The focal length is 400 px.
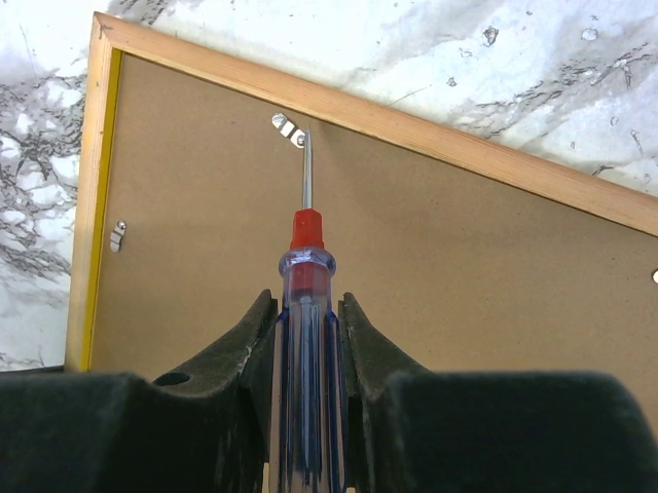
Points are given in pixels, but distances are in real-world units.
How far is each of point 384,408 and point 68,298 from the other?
344 mm

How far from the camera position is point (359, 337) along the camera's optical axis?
0.097 metres

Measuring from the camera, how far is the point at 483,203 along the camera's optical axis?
19.9 cm

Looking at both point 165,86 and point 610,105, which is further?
point 165,86

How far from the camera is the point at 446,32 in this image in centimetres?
18.9

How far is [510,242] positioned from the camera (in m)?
0.200

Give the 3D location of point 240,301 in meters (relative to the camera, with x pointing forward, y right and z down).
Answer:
(0.252, -0.058, 0.033)

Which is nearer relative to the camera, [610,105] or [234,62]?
[610,105]

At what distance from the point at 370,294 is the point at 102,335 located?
0.204 m

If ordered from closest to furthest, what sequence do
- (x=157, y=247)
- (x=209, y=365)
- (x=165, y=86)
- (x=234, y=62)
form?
(x=209, y=365)
(x=234, y=62)
(x=165, y=86)
(x=157, y=247)

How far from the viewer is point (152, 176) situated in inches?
9.68

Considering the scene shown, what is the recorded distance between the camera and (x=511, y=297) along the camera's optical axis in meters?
0.207

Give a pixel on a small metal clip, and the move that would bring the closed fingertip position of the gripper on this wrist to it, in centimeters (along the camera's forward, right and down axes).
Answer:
[291,128], offset (6.7, -1.6, -8.4)

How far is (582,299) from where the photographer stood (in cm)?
19.8

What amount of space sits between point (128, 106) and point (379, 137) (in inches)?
6.03

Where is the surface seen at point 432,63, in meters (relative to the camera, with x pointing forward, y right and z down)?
(0.195, 0.049, -0.091)

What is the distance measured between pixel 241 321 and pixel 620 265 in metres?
0.180

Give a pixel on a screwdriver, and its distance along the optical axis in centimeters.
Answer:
(306, 339), 11.8 centimeters

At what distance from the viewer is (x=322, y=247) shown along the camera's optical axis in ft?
0.465
